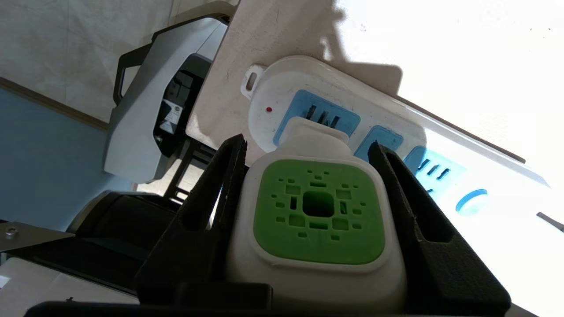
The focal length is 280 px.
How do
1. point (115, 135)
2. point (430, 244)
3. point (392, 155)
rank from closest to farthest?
1. point (430, 244)
2. point (392, 155)
3. point (115, 135)

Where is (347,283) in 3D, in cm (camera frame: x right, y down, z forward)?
(1.5, 3.0, 6.9)

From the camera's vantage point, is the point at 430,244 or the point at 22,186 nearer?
the point at 430,244

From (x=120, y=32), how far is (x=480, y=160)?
108.4 cm

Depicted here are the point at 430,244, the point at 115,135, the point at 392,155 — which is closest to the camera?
the point at 430,244

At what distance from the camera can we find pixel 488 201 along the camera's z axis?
15.7cm

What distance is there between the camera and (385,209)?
81 millimetres

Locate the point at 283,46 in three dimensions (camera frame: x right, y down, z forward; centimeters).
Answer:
(0.0, -5.7, 14.5)

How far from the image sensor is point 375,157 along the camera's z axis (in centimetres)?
11.9

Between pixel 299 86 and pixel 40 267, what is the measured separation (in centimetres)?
30.9

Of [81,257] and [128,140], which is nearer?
[81,257]

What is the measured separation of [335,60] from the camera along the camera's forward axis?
0.15 metres

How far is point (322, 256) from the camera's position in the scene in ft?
0.23

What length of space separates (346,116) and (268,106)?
39 mm

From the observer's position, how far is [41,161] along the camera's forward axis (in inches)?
37.76

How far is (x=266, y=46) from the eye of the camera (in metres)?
0.15

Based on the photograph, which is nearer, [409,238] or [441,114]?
[409,238]

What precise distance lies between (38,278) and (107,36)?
0.92 meters

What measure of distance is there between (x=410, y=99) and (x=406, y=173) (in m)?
0.06

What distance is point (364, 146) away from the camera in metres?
0.15

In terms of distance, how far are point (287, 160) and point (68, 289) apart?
30.0 cm

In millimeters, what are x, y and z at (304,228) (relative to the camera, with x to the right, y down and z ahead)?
(6, 18, 75)

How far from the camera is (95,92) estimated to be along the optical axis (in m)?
1.05
